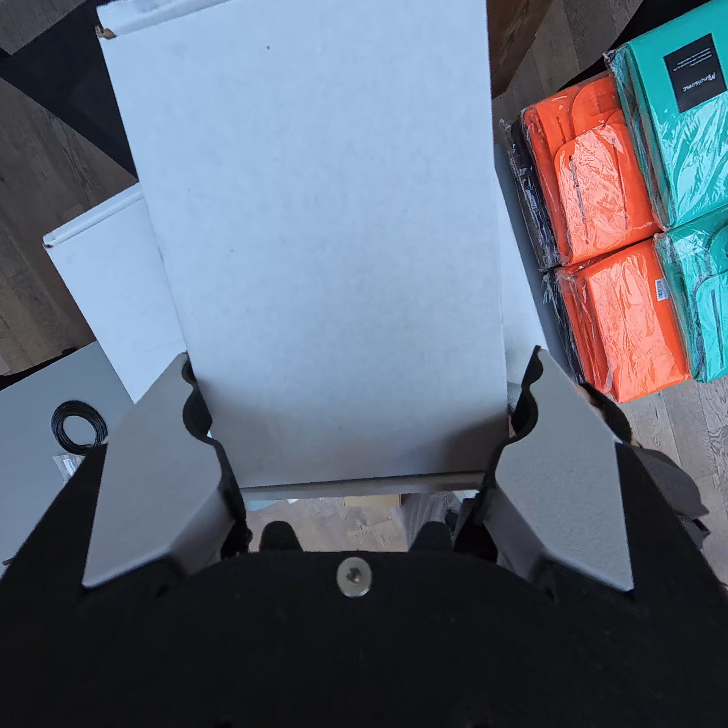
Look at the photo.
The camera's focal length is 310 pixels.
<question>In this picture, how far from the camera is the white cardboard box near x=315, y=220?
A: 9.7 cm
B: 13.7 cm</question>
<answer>A: 9.7 cm</answer>
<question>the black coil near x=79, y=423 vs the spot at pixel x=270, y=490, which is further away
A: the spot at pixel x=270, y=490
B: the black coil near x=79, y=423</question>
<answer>B: the black coil near x=79, y=423</answer>
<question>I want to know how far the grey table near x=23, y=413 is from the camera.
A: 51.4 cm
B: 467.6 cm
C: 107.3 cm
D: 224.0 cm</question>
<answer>C: 107.3 cm</answer>
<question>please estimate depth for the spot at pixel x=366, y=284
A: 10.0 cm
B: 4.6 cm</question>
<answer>A: 10.0 cm</answer>
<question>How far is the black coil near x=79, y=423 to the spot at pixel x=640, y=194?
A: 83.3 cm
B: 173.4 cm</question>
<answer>B: 173.4 cm</answer>
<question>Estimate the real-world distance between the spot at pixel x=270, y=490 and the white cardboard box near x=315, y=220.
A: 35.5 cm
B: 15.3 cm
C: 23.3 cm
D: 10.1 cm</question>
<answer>D: 10.1 cm</answer>
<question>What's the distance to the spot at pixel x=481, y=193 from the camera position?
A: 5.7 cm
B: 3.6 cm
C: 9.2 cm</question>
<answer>C: 9.2 cm</answer>
